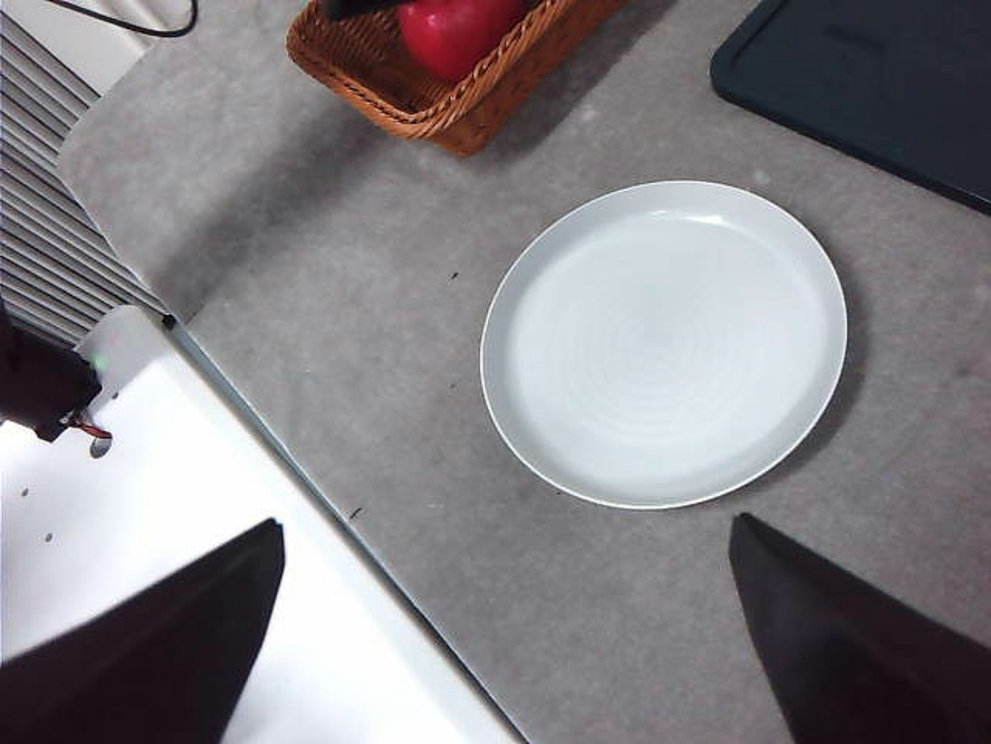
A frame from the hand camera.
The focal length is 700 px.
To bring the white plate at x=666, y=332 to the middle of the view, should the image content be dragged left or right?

left

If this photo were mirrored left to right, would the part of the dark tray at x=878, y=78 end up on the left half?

yes

